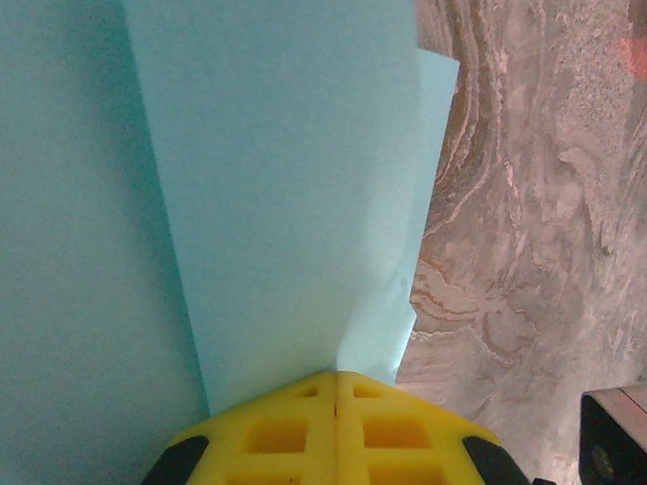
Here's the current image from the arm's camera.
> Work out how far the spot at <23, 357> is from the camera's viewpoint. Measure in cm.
5.1 centimetres
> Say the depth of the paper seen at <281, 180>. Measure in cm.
6.8 centimetres
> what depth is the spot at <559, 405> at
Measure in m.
0.255 metres
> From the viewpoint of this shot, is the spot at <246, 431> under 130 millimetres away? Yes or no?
yes
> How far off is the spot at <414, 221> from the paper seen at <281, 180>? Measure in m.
0.040 metres
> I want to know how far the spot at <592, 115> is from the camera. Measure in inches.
5.8 inches
